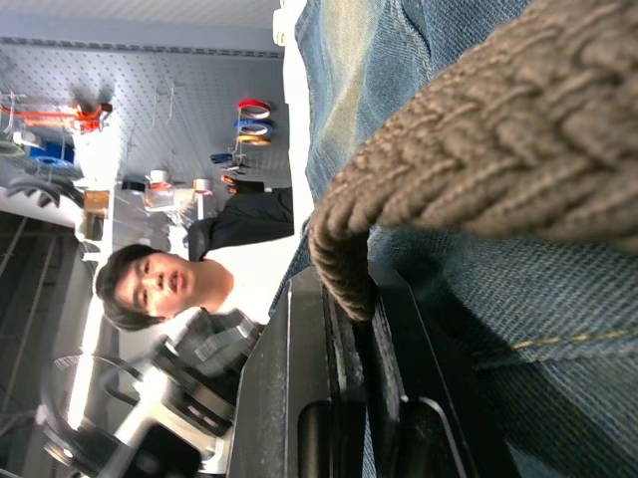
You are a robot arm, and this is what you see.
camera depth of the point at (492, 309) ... 8.0 cm.
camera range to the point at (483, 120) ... 5.2 cm.
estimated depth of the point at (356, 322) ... 7.1 cm.
